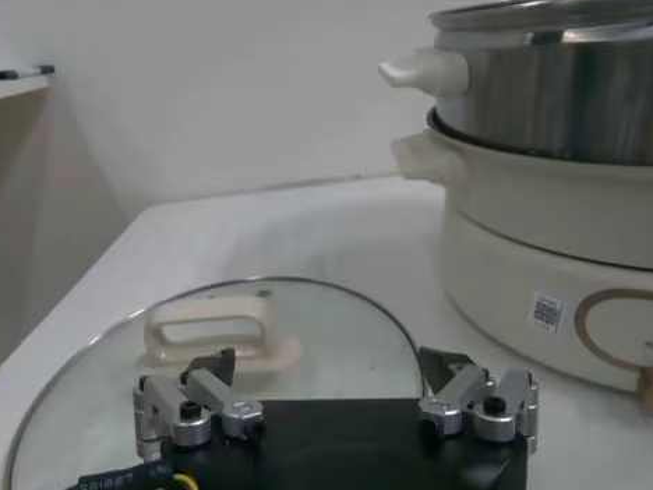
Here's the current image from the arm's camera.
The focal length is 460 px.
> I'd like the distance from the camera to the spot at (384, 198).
About 62.2cm.
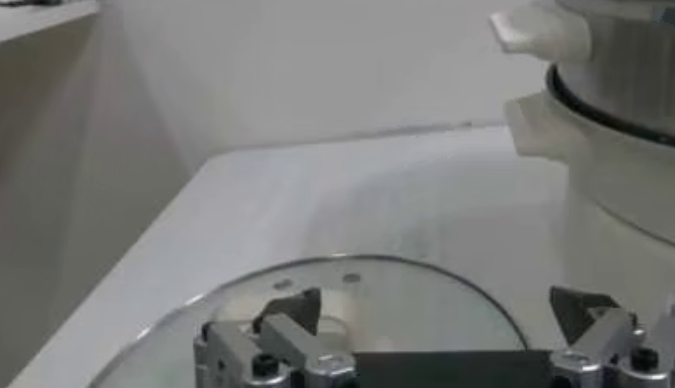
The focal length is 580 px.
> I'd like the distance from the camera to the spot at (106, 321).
About 47.4cm.
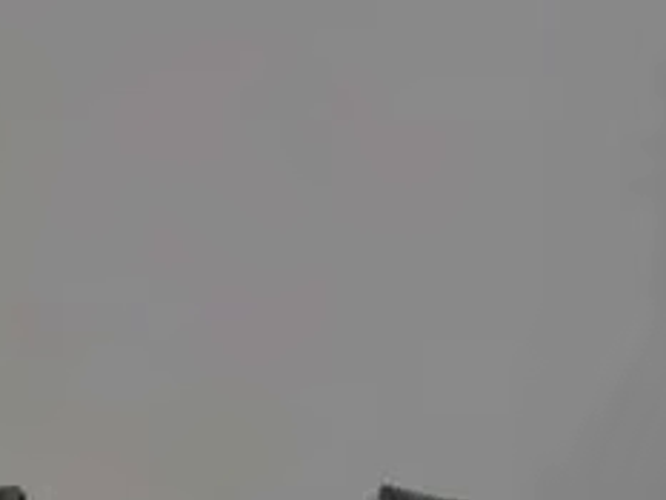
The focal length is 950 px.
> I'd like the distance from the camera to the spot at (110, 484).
About 45.8cm.
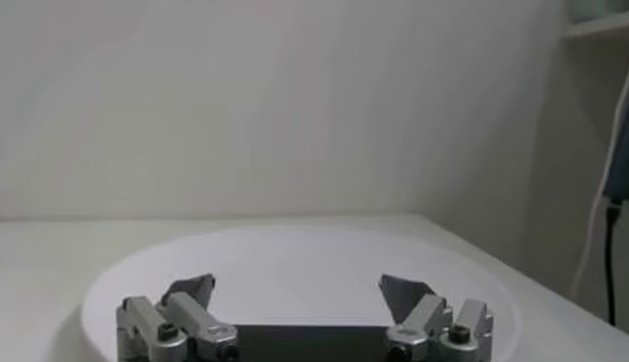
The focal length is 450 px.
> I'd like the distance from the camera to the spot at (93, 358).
About 27.2cm.
